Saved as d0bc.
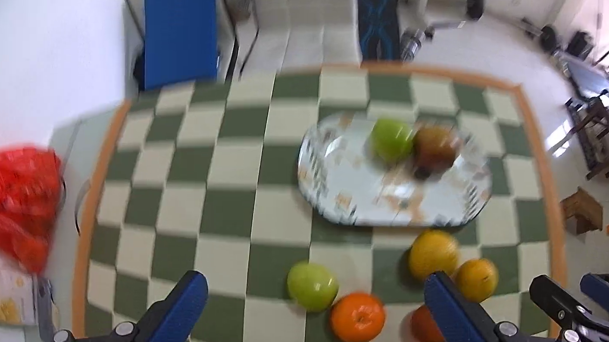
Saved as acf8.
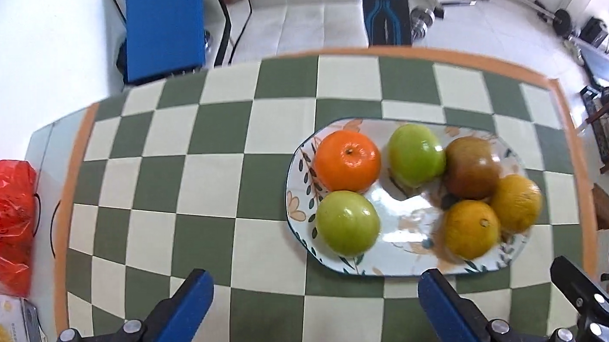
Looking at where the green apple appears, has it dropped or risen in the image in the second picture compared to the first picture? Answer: dropped
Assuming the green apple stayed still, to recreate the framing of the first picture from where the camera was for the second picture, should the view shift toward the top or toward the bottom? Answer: toward the bottom
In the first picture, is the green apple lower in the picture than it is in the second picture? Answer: no
